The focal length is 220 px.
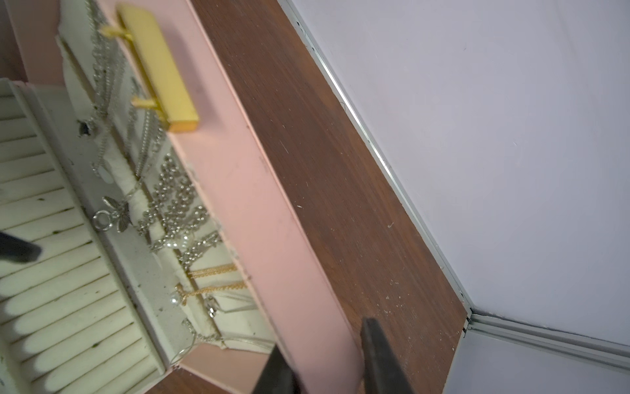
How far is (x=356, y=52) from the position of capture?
400 mm

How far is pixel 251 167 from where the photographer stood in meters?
0.070

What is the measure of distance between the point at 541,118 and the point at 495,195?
0.406 feet

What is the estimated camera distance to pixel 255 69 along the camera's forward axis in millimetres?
365

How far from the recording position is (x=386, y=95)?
0.403m

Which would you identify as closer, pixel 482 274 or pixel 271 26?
pixel 271 26

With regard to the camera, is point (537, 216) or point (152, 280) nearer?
point (152, 280)

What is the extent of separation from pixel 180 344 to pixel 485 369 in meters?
0.510

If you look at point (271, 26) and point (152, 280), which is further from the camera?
point (271, 26)

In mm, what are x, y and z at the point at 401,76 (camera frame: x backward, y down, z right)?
(-371, -190, 131)

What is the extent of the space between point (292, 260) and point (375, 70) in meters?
0.410

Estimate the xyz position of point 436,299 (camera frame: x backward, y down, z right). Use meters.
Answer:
(-0.502, 0.216, 0.257)

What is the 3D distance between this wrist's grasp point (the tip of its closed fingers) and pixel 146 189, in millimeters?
145

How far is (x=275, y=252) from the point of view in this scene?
0.227ft

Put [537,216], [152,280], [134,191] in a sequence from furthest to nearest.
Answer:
1. [537,216]
2. [152,280]
3. [134,191]

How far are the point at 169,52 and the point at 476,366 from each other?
594 mm

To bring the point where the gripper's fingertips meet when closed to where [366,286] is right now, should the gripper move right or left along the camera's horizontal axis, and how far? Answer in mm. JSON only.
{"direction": "right", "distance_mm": 78}

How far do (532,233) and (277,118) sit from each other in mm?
457

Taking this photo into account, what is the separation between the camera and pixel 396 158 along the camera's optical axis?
0.453m

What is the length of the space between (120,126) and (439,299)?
59.8cm

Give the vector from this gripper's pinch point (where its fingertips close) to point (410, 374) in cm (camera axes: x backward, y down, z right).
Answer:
(-32.8, 26.6, 16.6)

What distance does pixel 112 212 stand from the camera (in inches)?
6.77

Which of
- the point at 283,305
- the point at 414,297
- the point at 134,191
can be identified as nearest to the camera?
the point at 283,305

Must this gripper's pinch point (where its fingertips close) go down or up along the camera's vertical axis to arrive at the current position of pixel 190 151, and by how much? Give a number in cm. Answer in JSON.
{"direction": "up", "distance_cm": 6.3}

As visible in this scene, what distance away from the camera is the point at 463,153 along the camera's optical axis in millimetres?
367

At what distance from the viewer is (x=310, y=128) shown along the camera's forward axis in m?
0.405

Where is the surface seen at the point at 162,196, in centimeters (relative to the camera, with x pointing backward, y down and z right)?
(-13.5, -0.1, -9.9)
